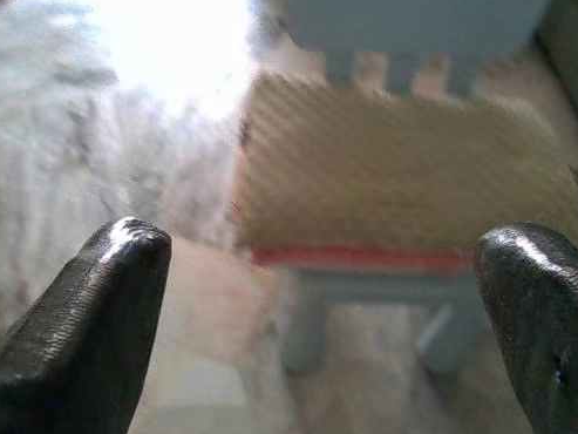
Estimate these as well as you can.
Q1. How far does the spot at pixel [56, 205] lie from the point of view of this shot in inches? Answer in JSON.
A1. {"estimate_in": 42.4}

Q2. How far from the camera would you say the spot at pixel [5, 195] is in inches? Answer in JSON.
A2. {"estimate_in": 43.0}

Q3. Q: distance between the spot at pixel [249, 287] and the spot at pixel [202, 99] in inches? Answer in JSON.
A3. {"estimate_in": 22.9}

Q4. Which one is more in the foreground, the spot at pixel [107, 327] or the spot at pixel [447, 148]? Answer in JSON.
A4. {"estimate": "spot at pixel [107, 327]"}

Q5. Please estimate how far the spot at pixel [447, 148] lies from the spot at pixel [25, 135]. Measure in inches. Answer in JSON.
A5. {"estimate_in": 41.5}

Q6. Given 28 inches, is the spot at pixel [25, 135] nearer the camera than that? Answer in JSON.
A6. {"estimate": false}

